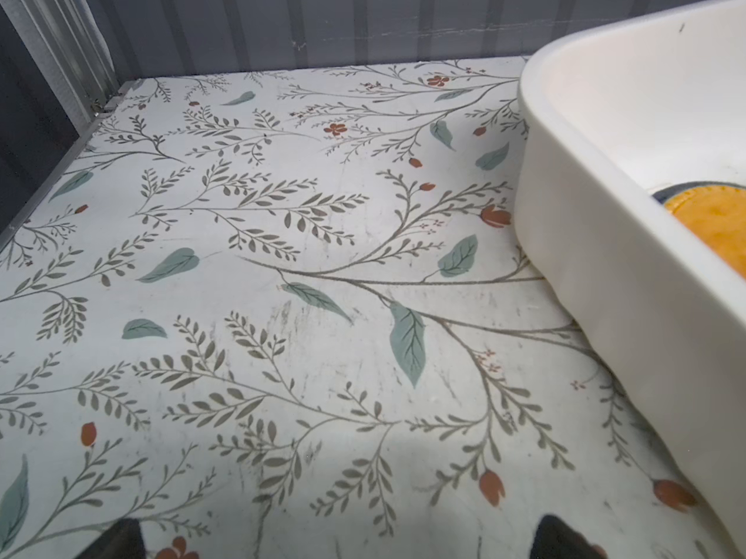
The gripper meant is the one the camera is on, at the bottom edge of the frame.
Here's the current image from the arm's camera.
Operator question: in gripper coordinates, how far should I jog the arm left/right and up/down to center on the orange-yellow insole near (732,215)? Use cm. Move the gripper 14.8cm to the right and 5.2cm up.
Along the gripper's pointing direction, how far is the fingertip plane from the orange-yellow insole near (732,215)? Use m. About 0.084m, forward only.
